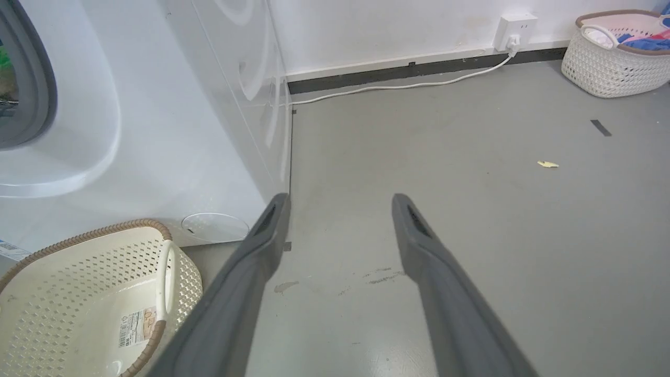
the wall socket at column 515, row 26 distance to camera: 80.2 centimeters.
basket visible: Yes.
farther one between the surface at column 77, row 166 and the washing machine at column 157, row 120: The surface at column 77, row 166.
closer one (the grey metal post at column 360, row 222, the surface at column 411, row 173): Can't see any grey metal post.
front-most of the surface at column 600, row 287, the surface at column 545, row 203: The surface at column 600, row 287.
yellowish scrap in view: Yes.
